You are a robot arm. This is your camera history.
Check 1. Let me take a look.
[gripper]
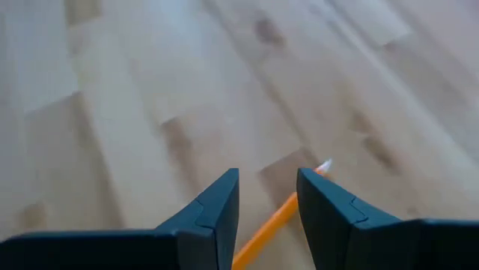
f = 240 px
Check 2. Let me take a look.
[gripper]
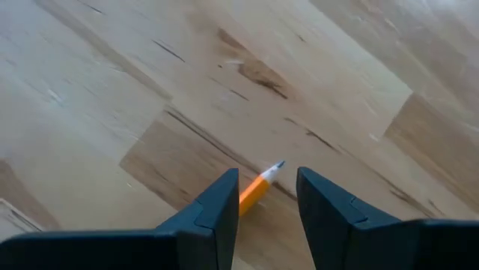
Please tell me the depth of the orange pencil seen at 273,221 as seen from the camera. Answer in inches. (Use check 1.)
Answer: approximately 5.8 inches
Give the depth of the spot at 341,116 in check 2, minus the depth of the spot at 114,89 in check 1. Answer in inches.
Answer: -2.2 inches
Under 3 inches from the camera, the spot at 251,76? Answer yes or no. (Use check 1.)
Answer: no
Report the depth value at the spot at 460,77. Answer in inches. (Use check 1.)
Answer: approximately 7.4 inches
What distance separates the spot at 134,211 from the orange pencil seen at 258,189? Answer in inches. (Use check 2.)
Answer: approximately 2.5 inches
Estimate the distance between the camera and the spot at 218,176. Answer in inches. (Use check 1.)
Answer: approximately 6.4 inches
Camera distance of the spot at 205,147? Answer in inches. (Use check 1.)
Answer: approximately 6.7 inches
